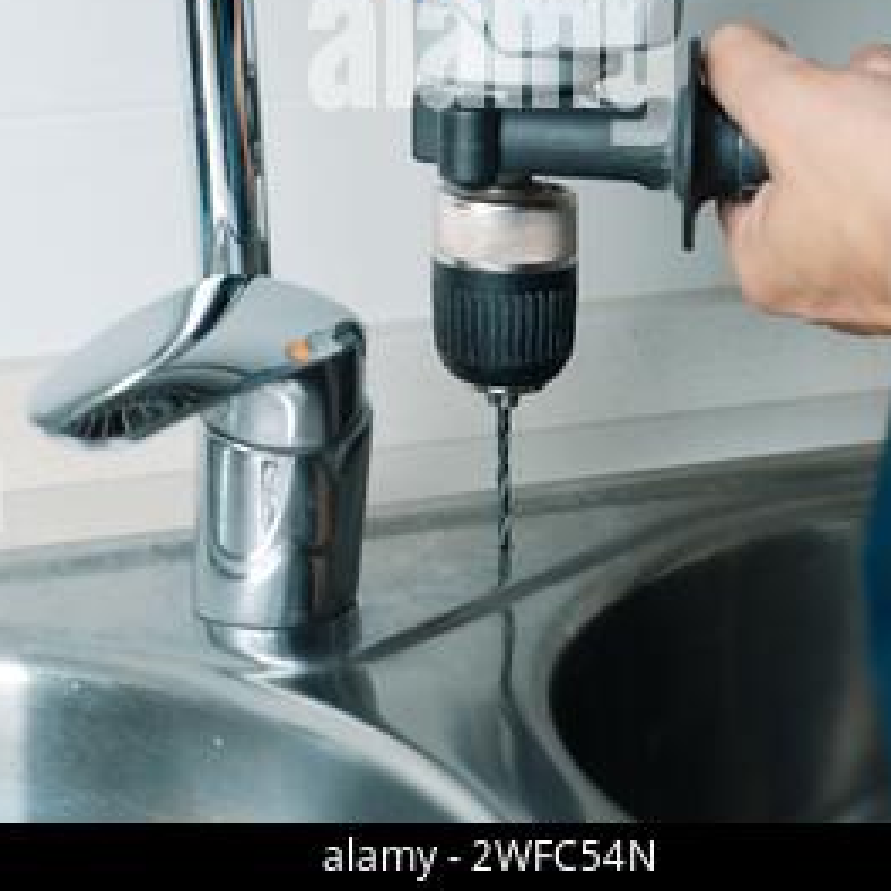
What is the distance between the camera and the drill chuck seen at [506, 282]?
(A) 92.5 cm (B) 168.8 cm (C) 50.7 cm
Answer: A
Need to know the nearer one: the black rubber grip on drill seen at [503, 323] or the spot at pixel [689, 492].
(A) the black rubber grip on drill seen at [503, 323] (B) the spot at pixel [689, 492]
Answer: A
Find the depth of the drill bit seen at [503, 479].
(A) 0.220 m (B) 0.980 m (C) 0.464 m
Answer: B
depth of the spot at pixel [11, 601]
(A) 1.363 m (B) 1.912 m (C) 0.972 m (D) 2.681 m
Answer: C
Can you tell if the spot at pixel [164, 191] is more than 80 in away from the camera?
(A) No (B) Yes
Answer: A
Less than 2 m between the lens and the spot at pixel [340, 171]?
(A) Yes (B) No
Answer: A
